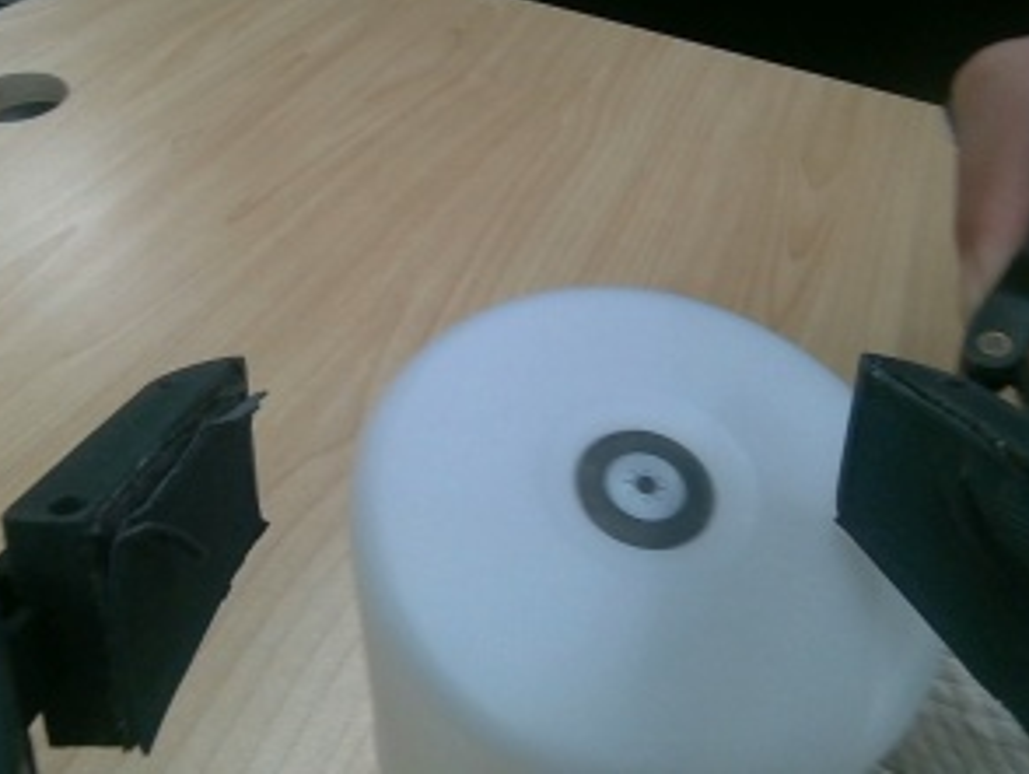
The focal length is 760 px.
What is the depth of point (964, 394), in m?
0.08
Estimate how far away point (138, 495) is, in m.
0.07
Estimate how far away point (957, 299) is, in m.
0.32
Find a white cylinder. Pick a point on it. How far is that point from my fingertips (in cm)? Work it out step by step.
Where the fingertips would meet: pixel (530, 404), depth ≈ 11.4 cm
White cylinder: pixel (631, 618), depth ≈ 9.4 cm
Ahead = object depth - fingertip depth = 9.4 - 11.4 = -2.0 cm
Right of the fingertips ≈ 1.1 cm
Down from the fingertips ≈ 2.5 cm
Straight-line distance = sqrt(ahead^2 + right^2 + down^2) = sqrt((-2.0)^2 + 1.1^2 + 2.5^2) = 3.4 cm
